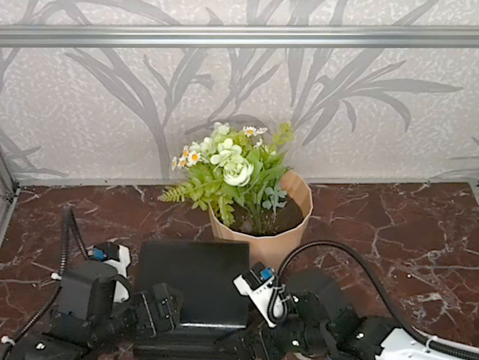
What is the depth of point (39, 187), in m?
1.230
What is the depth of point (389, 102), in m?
1.106
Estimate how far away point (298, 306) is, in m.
0.677
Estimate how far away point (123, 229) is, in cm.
114.4
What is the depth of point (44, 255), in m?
1.097
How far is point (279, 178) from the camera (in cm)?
100.1
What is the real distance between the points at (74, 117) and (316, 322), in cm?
75.2
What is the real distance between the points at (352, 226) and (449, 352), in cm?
61.3
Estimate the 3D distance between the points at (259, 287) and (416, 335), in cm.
23.2
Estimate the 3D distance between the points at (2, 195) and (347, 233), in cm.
84.5
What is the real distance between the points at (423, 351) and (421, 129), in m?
0.732
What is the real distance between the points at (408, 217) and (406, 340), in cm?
62.6
